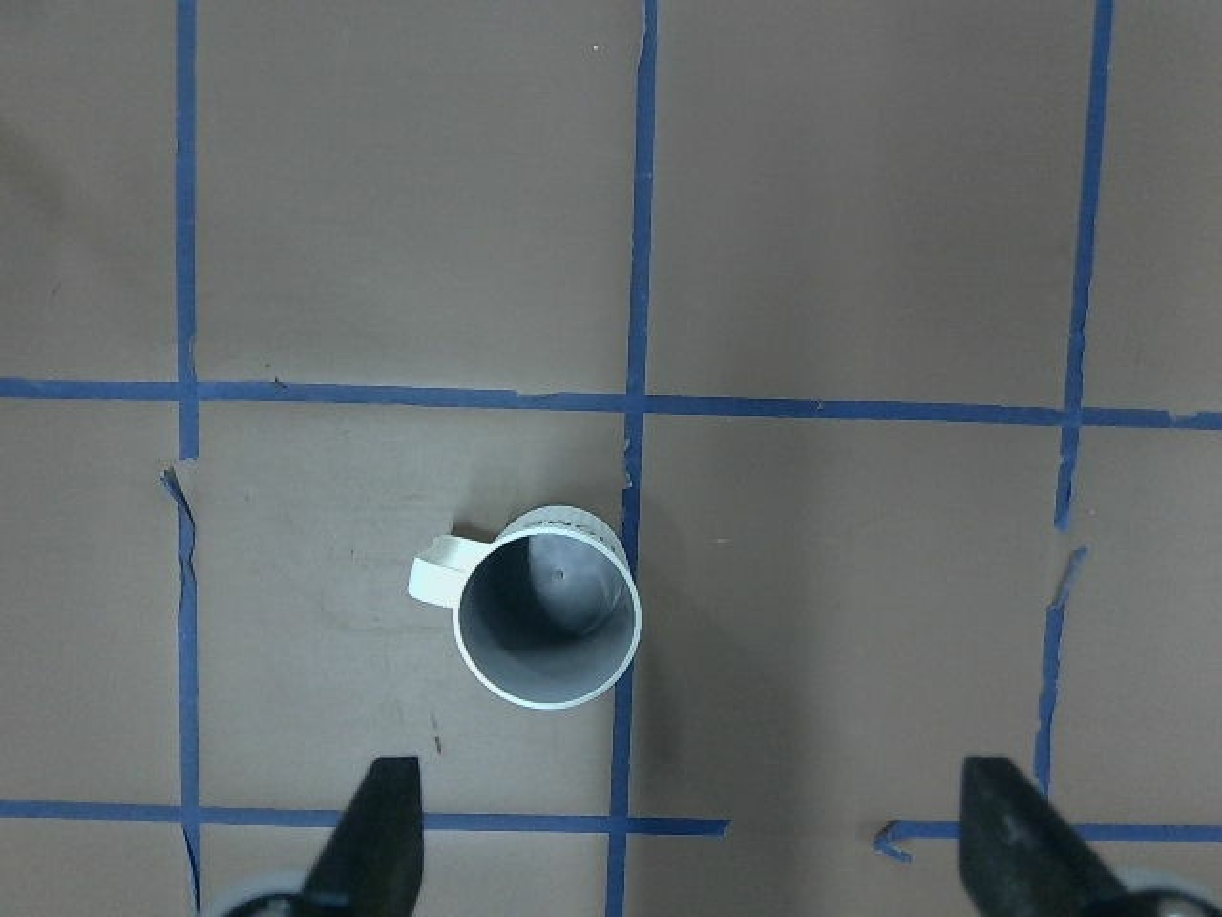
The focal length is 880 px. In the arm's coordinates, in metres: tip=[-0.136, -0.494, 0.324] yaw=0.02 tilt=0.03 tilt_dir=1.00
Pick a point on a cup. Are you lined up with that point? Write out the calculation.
Cup: pixel (545, 602)
Going straight down, the gripper lands at: (629, 518)
Error right in the image: about -0.047 m
Error up in the image: about -0.046 m
Image right, in the arm's axes = (cos(yaw), sin(yaw)) = (cos(0.02), sin(0.02)) = (1.000, 0.020)
Image up, in the arm's axes = (-sin(yaw), cos(yaw)) = (-0.020, 1.000)
Move = error right * image right + error up * image up = -0.047 * (1.000, 0.020) + (-0.046) * (-0.020, 1.000) = (-0.046, -0.047) m
Target = tip + move = (-0.136, -0.494) + (-0.046, -0.047) = (-0.182, -0.541) m
Distance to move = sqrt((-0.046)^2 + (-0.047)^2) = 0.066 m
Lined up (within 0.02 m)? 0.066 >= 0.02, so no
